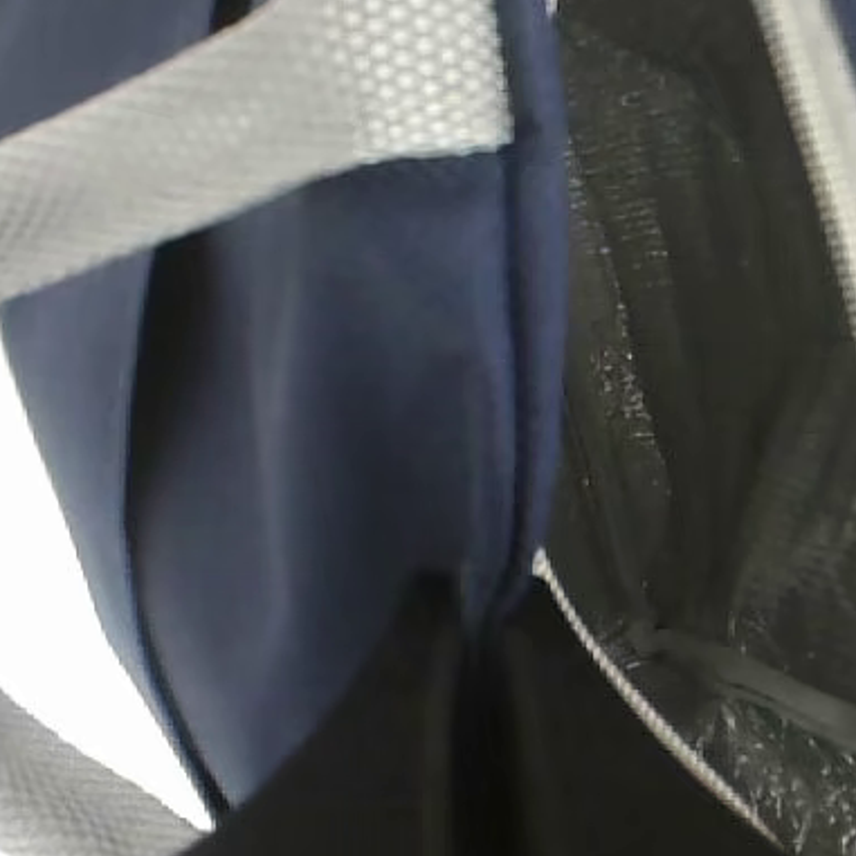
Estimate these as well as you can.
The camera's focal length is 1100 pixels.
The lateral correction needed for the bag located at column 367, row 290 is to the left.
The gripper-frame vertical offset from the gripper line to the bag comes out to 42 millimeters up.
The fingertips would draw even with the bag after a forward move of 10 millimeters.
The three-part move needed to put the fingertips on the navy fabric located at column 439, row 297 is 4 millimeters left, 43 millimeters up and 4 millimeters forward.
